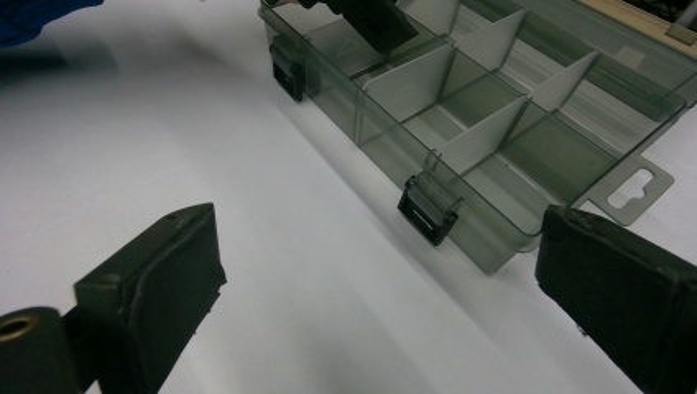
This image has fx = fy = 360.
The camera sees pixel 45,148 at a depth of one hundred ninety millimetres.
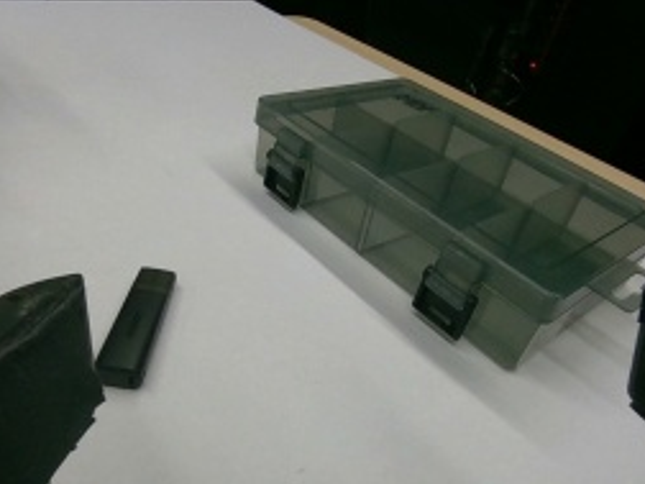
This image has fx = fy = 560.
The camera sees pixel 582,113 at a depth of one thousand seven hundred forty-one millimetres.
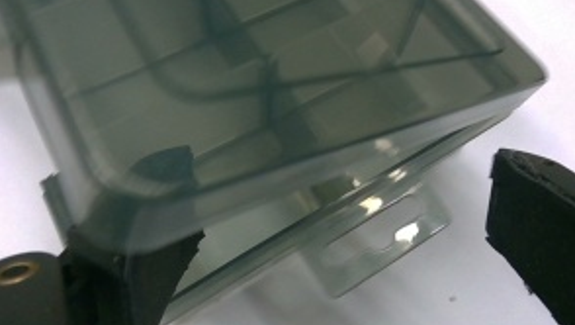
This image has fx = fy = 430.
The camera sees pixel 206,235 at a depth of one hundred forty-nine millimetres.
